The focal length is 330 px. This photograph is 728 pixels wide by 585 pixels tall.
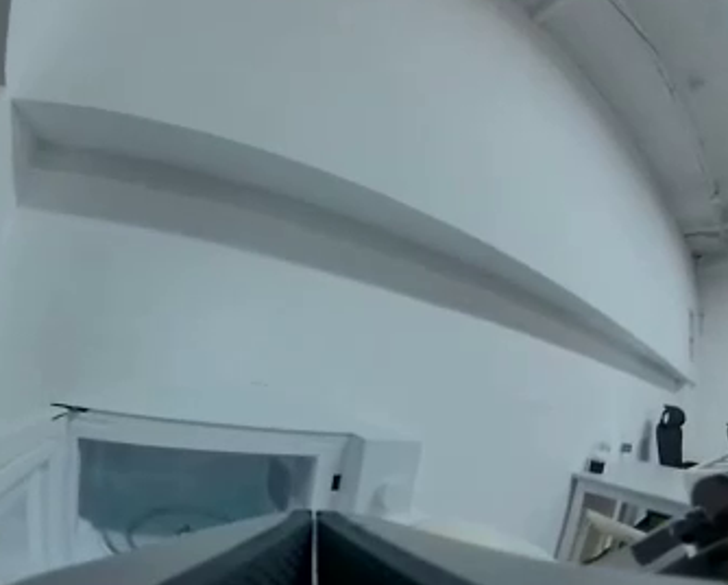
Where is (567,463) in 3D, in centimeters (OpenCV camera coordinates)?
(97.1, 74.8, 129.2)

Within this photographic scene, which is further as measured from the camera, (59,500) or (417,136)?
(417,136)

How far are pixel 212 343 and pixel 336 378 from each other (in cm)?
29.8

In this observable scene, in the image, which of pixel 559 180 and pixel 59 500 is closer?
pixel 59 500

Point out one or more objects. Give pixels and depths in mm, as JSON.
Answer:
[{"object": "microwave", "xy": [201, 483], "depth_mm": 466}]

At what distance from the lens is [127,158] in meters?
0.586

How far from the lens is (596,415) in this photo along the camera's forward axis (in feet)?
4.859

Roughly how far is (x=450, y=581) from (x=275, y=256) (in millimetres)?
718

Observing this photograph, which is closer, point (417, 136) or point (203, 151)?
point (203, 151)

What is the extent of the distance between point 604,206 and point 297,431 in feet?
5.728

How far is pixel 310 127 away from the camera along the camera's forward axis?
64.6 cm

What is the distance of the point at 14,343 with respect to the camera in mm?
413

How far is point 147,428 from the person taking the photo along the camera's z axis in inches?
10.57

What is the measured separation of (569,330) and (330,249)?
118.2 cm

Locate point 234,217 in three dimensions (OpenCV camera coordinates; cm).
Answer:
(-27.9, -17.2, 68.9)

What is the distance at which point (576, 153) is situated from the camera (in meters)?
1.350

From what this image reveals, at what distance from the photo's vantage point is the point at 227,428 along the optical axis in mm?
313

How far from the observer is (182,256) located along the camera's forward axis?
2.026 ft
